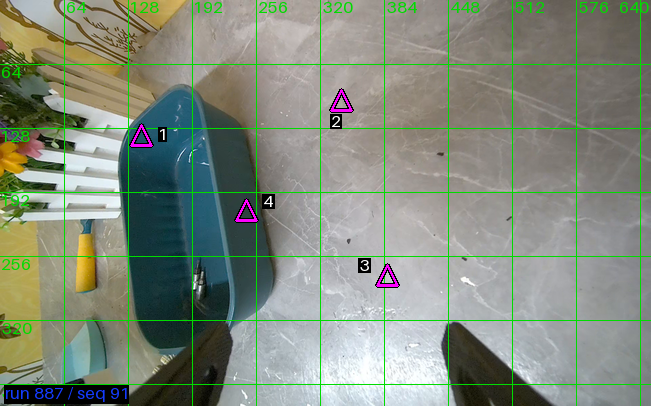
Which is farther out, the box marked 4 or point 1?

point 1

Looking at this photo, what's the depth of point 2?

228mm

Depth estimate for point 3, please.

203mm

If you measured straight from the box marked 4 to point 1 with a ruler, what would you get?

173mm

